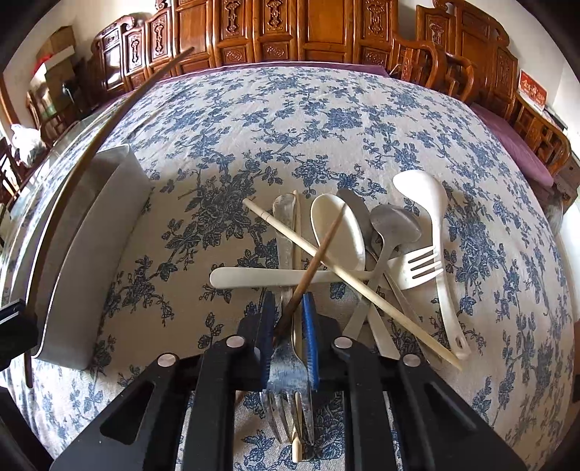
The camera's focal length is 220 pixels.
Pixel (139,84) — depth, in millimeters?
approximately 915 millimeters
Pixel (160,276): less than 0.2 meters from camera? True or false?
true
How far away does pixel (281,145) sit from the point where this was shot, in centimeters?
approximately 21.8 centimeters
